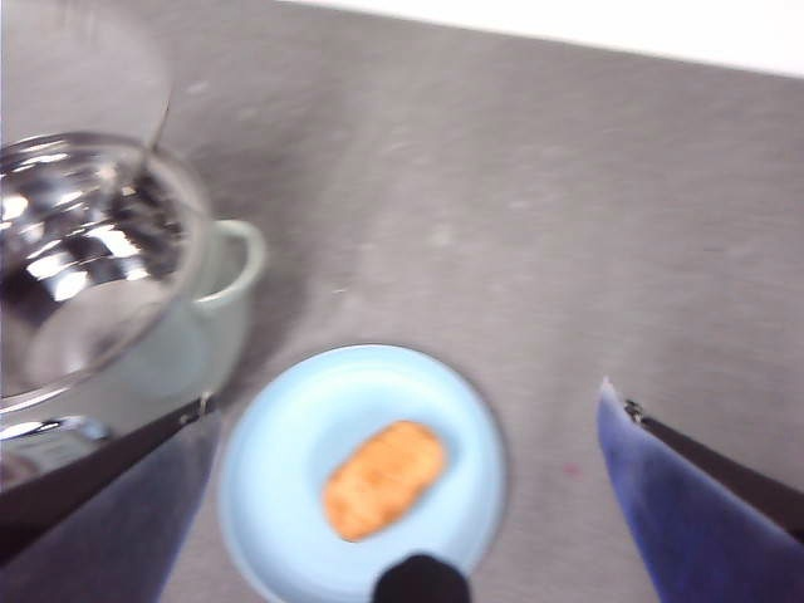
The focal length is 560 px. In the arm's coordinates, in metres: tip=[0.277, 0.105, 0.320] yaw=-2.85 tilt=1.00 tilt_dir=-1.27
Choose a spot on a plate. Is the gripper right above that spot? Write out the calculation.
Plate: at (303, 454)
Spot straight below the gripper: below the picture
Offset right in the picture: about -0.081 m
Offset up in the picture: about 0.101 m
Picture right, in the arm's axes = (cos(yaw), sin(yaw)) = (cos(-2.85), sin(-2.85)) = (-0.958, -0.287)
Picture up, in the arm's axes = (-sin(yaw), cos(yaw)) = (0.287, -0.958)
Move = offset right * picture right + offset up * picture up = -0.081 * (-0.958, -0.287) + 0.101 * (0.287, -0.958) = (0.107, -0.074) m
Target = tip + move = (0.277, 0.105) + (0.107, -0.074) = (0.384, 0.031) m
Distance to move = sqrt(0.107^2 + (-0.074)^2) = 0.130 m
Lined up (within 0.02 m)? 0.130 >= 0.02, so no
